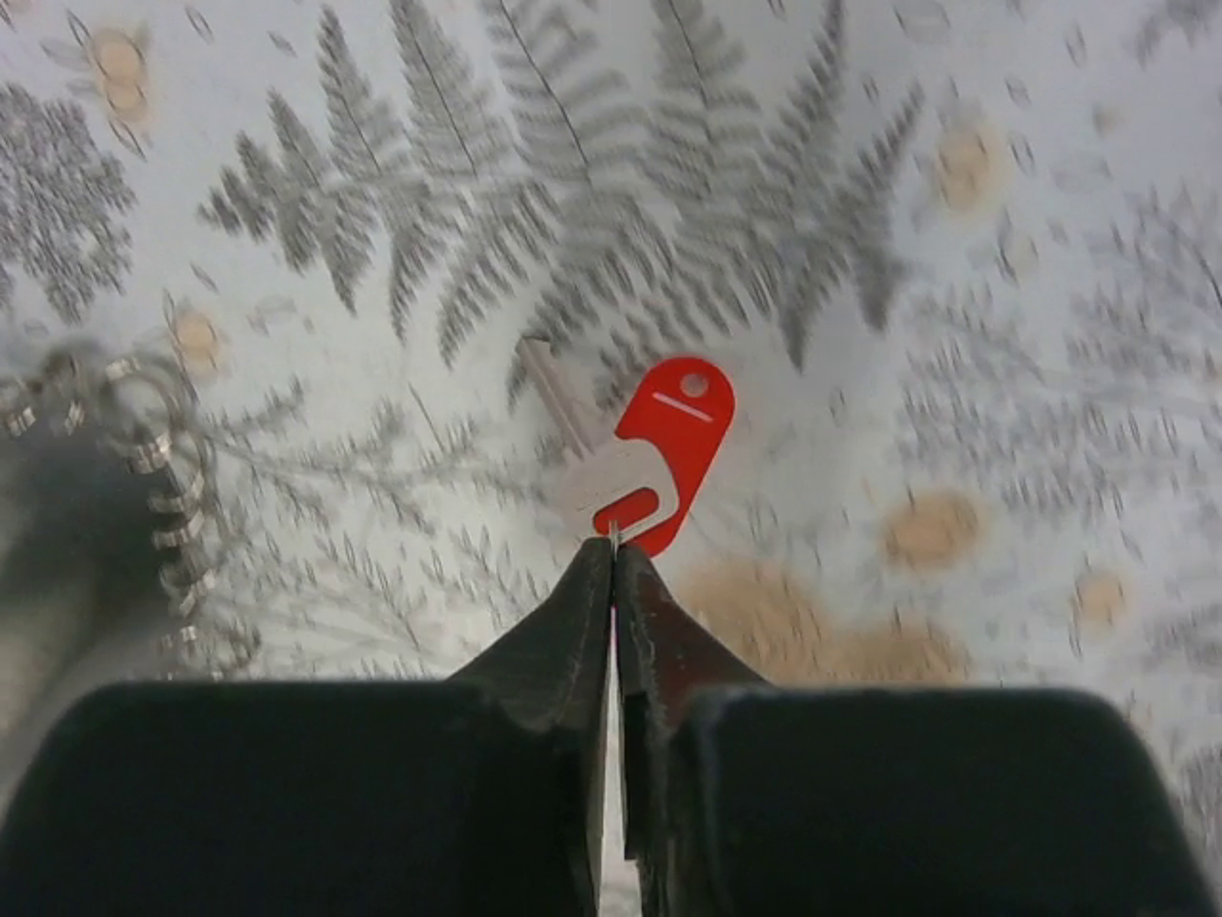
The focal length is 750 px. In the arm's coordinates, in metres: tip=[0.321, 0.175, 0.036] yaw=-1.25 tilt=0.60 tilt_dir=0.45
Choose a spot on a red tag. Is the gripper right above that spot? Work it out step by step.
Red tag: at (680, 409)
Spot straight below the gripper: (627, 509)
Gap right in the image ≈ 0.012 m
Gap up in the image ≈ 0.024 m
Image right, in the arm's axes = (cos(yaw), sin(yaw)) = (cos(-1.25), sin(-1.25)) = (0.315, -0.949)
Image up, in the arm's axes = (-sin(yaw), cos(yaw)) = (0.949, 0.315)
Move = gap right * image right + gap up * image up = 0.012 * (0.315, -0.949) + 0.024 * (0.949, 0.315) = (0.027, -0.004) m
New position = tip + move = (0.321, 0.175) + (0.027, -0.004) = (0.348, 0.171) m
Distance to move = sqrt(0.027^2 + (-0.004)^2) = 0.027 m
Lined up (within 0.02 m)? 0.027 >= 0.02, so no
